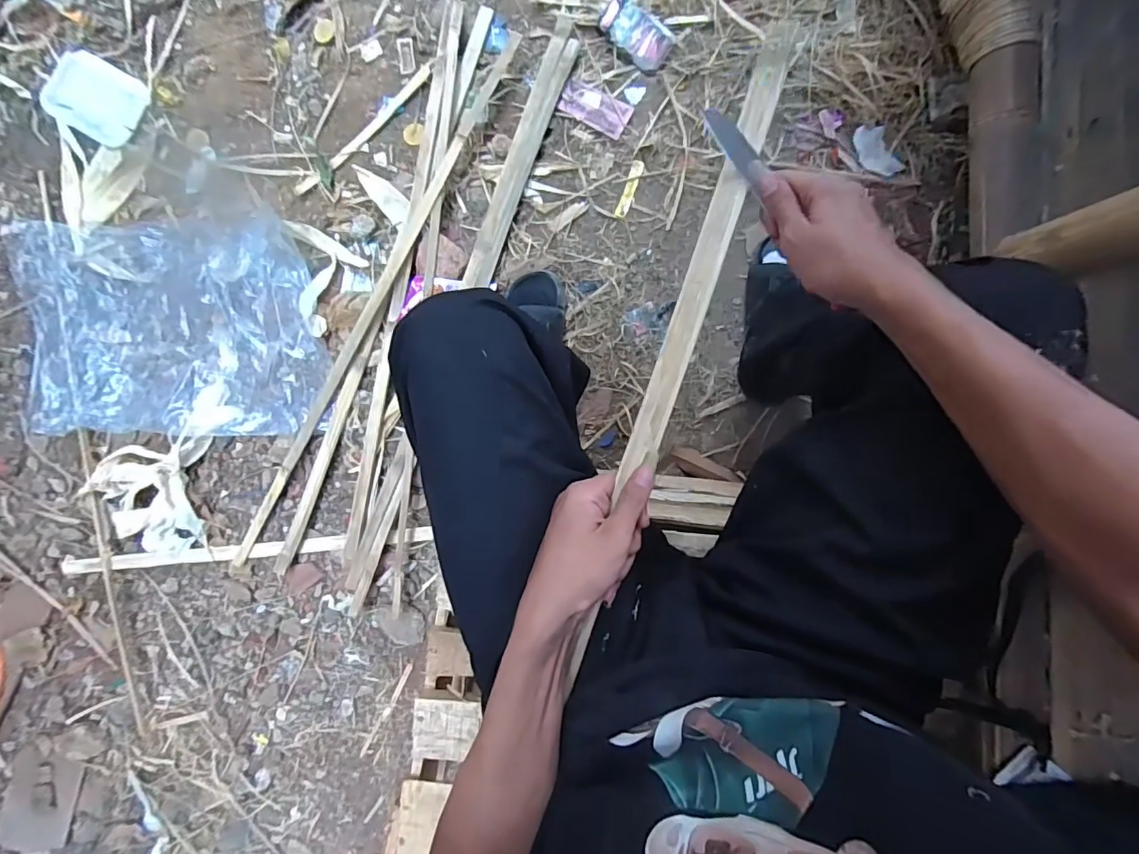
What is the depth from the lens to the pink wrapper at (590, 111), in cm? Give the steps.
Opposite edges: (563, 92), (627, 125)
Actual size across the view ≈ 11.7 cm
Size in pixels = √((627 − 563)² + (125 − 92)²) = 72 px
Focal length ≈ 510 px
Depth = focal length × actual size / size in pixels = 510 × 11.7 / 72 = 82.9 cm
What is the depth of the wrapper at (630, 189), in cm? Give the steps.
Opposite edges: (641, 160), (619, 218)
Actual size across the view ≈ 10.2 cm
Size in pixels = √((641 − 619)² + (218 − 160)²) = 62 px
Depth = focal length × actual size / size in pixels = 510 × 10.2 / 62 = 83.9 cm
